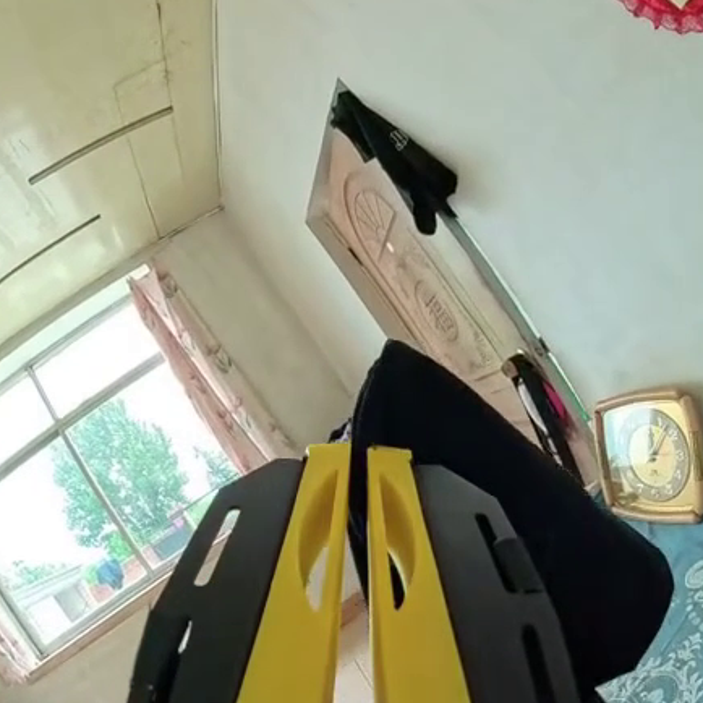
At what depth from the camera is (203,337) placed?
2735 millimetres

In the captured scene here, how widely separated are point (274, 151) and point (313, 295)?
82.9cm

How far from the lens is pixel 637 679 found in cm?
49.1

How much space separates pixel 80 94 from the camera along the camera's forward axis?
61.13 inches

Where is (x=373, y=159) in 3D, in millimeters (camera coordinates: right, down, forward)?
(61, -563, 1306)

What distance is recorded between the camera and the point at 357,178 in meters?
1.549

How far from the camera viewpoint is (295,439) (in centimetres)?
272.0

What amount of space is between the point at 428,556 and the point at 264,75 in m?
1.913

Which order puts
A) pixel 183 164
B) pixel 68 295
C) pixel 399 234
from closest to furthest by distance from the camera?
pixel 399 234 < pixel 183 164 < pixel 68 295

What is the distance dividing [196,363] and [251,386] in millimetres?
363

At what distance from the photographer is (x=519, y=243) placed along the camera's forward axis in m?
1.071

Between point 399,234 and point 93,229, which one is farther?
point 93,229

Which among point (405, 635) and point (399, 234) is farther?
point (399, 234)

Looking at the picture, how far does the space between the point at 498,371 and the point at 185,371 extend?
1.886 m

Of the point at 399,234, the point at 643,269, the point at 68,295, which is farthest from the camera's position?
the point at 68,295

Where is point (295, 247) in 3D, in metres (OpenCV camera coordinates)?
(-0.282, -0.540, 2.347)

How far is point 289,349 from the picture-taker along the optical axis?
9.378ft

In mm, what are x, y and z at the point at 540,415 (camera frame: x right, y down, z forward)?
(512, 158, 1174)

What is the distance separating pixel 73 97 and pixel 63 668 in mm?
3357

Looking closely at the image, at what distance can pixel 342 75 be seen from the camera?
1262 mm

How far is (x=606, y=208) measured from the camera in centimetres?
80.5

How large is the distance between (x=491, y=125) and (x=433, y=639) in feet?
3.546

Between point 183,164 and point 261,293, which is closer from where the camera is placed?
point 183,164
